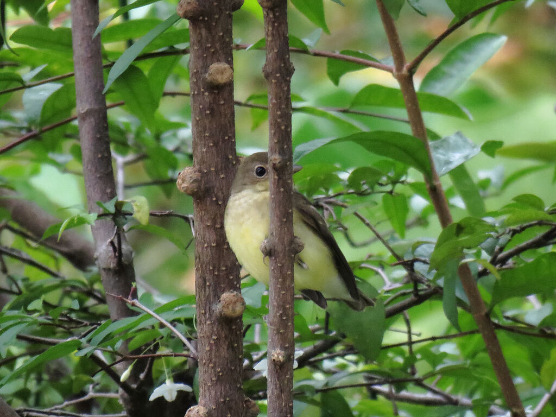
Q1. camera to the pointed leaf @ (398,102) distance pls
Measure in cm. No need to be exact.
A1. About 71 centimetres.

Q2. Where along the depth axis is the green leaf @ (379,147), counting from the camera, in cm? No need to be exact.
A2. About 61 centimetres.

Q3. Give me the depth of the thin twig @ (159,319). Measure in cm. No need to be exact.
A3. About 56 centimetres.

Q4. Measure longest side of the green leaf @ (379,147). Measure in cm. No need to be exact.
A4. About 8 centimetres.

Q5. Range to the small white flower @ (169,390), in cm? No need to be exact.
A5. About 59 centimetres.

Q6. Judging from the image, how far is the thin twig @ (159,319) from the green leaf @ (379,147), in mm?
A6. About 167 millimetres.

